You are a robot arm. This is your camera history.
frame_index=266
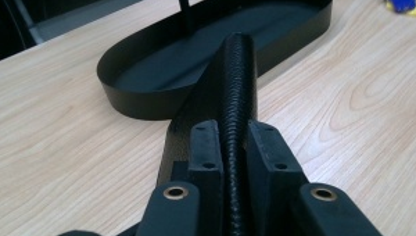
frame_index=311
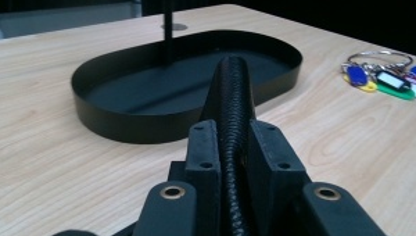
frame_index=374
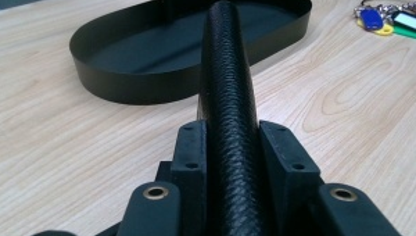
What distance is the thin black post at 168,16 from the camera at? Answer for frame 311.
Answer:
37.5 cm.
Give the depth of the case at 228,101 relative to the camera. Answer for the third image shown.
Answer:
12.0 cm.
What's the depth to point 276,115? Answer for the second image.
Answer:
32.2 cm.
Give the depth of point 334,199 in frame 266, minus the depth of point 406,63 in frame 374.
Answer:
-24.6 cm.
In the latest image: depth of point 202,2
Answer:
42.7 cm.
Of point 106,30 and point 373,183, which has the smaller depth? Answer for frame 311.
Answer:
Point 373,183.
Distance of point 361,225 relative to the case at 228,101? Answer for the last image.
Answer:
7.0 cm.
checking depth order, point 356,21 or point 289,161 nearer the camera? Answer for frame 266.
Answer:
Point 289,161.
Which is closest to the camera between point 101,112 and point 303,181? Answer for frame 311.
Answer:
Point 303,181.
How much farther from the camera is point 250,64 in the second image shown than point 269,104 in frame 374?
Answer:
17.2 cm.
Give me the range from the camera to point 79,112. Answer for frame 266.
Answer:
30.0 cm.
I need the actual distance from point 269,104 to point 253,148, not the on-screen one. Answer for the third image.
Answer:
17.0 cm.
